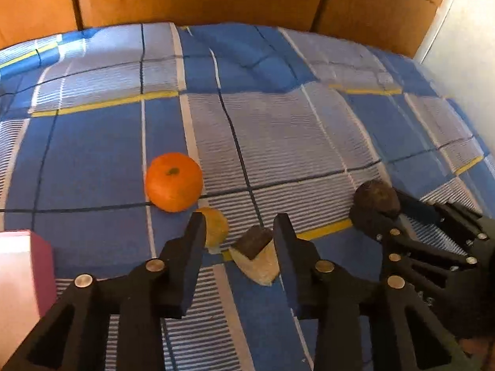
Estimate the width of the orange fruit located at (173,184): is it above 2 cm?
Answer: Yes.
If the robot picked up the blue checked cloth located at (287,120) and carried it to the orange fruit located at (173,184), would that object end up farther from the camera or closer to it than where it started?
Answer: Closer.
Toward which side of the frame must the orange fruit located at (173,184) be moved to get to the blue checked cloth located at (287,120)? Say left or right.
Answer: Right.
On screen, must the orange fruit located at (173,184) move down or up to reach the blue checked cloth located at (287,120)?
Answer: Up.
